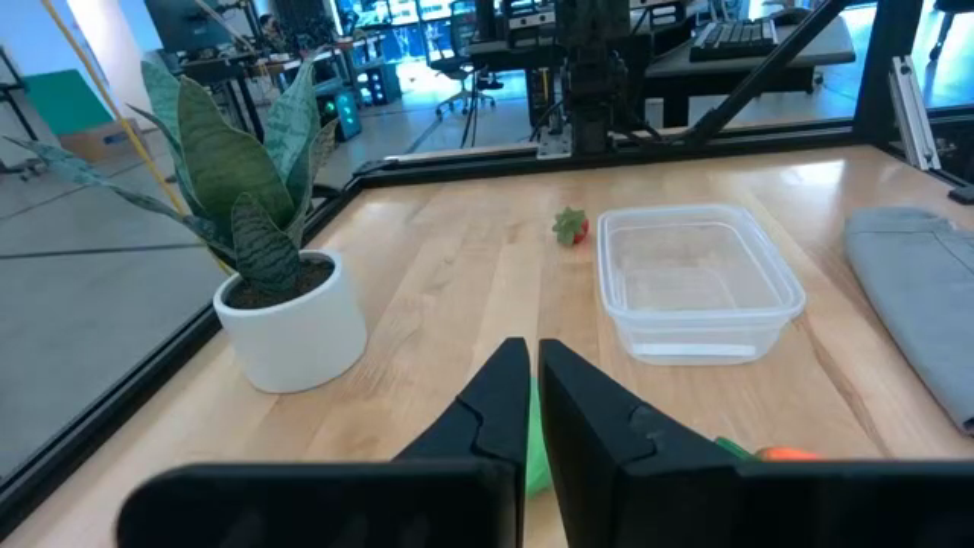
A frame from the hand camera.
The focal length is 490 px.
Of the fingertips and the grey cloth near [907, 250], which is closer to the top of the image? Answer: the grey cloth near [907, 250]
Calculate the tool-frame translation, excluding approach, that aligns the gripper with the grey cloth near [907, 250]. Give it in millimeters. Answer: 323 mm right, then 56 mm down
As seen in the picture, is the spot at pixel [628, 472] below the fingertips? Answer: yes
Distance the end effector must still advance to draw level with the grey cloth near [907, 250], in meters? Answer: 0.279 m
